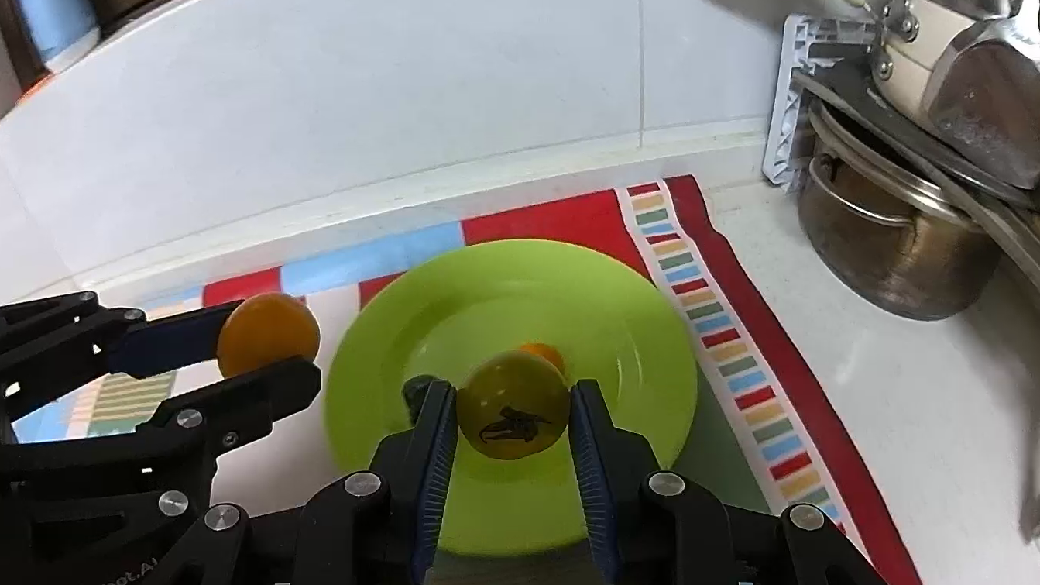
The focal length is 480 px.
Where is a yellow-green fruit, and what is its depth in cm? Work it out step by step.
Pixel: (516, 402)
Opposite edges: (496, 355), (529, 454)
Size in pixels = √((529 − 496)² + (454 − 355)²) = 104 px
Actual size ≈ 2.7 cm
Distance = focal length × actual size ÷ size in pixels = 480 × 2.7 ÷ 104 = 12.5 cm
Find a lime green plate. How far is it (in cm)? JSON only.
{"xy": [482, 301], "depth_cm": 33.2}
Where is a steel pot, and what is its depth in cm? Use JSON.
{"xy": [890, 252], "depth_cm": 25.4}
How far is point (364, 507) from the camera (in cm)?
7.1
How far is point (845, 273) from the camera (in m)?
0.30
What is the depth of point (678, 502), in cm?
7.0
